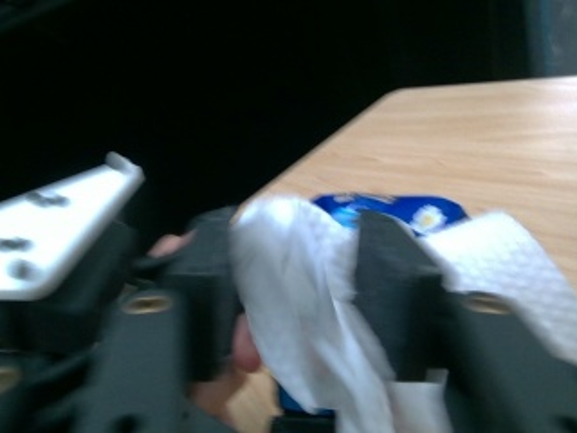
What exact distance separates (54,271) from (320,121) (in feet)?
4.059

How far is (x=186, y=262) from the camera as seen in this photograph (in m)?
0.079

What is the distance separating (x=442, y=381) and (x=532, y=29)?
1497mm

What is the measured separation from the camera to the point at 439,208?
28.5 centimetres

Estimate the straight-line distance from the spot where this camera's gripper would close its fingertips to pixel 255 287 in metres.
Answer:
0.017

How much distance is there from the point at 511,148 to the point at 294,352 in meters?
0.369

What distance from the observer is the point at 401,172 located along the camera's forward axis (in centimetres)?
43.8

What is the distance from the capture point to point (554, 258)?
0.890ft

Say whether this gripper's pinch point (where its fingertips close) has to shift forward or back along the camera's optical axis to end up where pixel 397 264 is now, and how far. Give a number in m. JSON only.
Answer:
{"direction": "back", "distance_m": 0.033}

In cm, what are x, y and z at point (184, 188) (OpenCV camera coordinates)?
(-27.5, -7.4, 102.0)

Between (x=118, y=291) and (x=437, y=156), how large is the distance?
38.0 cm

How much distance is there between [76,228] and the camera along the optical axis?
11.1cm

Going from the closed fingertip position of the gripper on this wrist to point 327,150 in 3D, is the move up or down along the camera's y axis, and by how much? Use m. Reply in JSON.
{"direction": "up", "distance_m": 0.100}

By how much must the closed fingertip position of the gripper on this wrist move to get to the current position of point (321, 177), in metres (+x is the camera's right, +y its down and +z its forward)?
(0.040, -0.056, 0.391)

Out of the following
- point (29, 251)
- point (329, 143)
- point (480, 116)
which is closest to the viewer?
point (29, 251)

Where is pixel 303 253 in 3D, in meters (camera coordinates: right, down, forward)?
(0.004, 0.010, 0.107)

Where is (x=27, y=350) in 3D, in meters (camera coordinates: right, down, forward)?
(-0.083, 0.043, 0.119)

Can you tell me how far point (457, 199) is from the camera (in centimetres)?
36.2

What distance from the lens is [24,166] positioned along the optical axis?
79.9cm

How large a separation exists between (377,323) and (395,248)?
18 mm

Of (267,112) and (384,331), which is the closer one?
(384,331)

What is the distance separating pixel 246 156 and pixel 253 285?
41.16 inches

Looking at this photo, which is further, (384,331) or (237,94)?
(237,94)

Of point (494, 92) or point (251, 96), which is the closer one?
point (494, 92)

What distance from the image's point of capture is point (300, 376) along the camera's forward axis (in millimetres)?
107

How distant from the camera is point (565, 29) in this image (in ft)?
4.742

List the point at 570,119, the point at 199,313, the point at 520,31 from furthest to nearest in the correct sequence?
1. the point at 520,31
2. the point at 570,119
3. the point at 199,313
